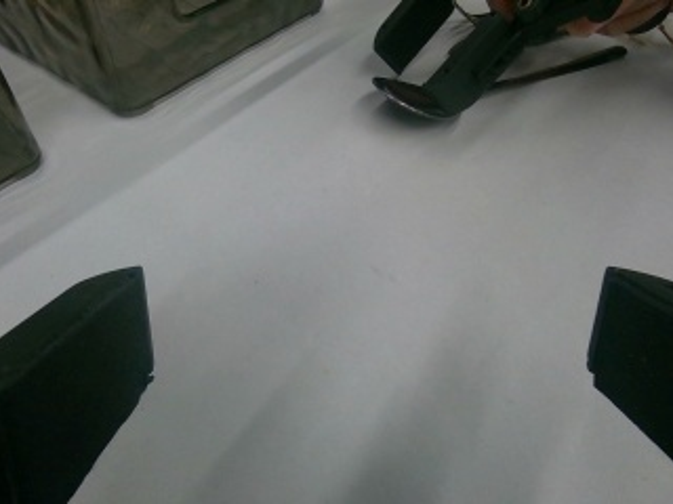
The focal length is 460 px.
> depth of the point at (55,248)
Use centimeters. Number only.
15
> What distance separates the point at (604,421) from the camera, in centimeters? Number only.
14
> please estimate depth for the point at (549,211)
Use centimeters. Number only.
19
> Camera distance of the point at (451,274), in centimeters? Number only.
17
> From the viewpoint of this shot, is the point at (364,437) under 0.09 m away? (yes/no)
No
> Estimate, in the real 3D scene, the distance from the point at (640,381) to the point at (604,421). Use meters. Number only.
0.08
